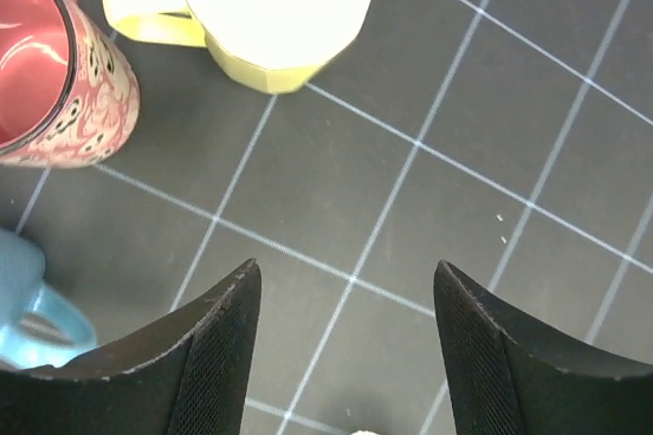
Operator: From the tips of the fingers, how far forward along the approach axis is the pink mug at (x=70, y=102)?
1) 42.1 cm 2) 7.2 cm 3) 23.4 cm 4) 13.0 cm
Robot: 2)
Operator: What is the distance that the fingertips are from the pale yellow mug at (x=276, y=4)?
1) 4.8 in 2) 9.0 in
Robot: 1)
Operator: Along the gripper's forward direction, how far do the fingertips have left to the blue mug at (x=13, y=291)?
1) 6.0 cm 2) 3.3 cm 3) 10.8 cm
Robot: 2)
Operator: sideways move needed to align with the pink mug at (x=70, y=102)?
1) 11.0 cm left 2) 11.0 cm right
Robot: 1)
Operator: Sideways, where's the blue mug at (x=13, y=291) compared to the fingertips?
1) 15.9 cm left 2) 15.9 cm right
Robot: 1)
